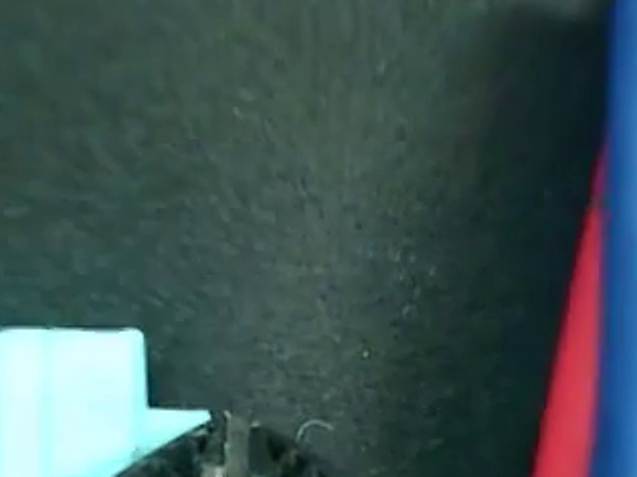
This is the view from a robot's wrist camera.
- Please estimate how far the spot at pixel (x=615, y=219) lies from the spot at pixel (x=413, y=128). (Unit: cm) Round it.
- 4 centimeters
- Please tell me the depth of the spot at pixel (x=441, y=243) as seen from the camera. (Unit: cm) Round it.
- 15 centimeters
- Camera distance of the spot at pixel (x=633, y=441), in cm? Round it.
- 11 centimeters
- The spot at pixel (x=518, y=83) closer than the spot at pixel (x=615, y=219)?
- no
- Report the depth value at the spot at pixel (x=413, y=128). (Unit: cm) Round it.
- 15 centimeters
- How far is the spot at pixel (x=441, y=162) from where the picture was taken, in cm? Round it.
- 15 centimeters
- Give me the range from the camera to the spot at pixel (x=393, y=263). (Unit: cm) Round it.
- 15 centimeters
